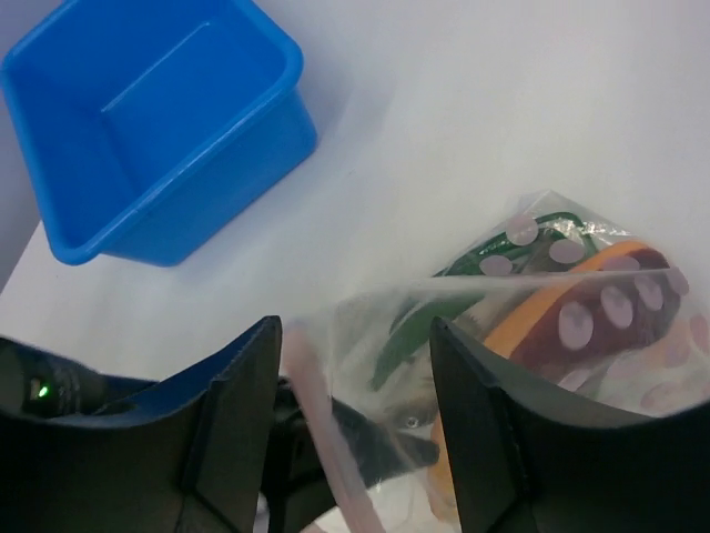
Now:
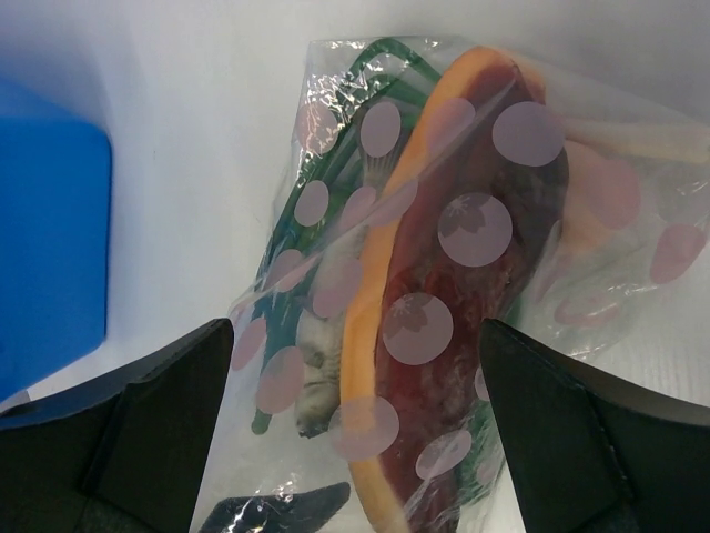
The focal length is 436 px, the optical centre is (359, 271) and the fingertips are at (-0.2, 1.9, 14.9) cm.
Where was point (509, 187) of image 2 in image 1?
[641, 306]
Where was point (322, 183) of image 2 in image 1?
[506, 259]
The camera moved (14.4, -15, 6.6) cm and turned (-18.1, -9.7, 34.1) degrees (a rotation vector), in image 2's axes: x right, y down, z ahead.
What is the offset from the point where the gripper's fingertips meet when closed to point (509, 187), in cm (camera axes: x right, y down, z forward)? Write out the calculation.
Same point in image 1: (641, 306)
Lens distortion: small
Corrected for the turn = (641, 306) rotated by (18.1, 9.7, -34.1) degrees = (708, -65)
Shift in y = -65 - 187 = -252 px
Pixels from centre = -65 - 271 = -336 px
Depth = (focal length * move down - pixels from centre * move ahead) / shift = (436 * (-15) - (-336) * 6.6) / (-252) = (-6540 - (-2217.6)) / (-252) = -4322.4 / (-252) = 17.2 cm
Right of the camera = (x - centre x) * depth / focal length = (509 - 359) * 17.2 / 436 = 5.9 cm
Down from the camera = (y - centre y) * depth / focal length = (187 - 271) * 17.2 / 436 = -3.3 cm
From the fingertips = (right, down, depth) - fingertips = (5.9, -3.3, 17.2) - (-0.2, 1.9, 14.9) = (6.1, -5.2, 2.3) cm
Between the fingers? no
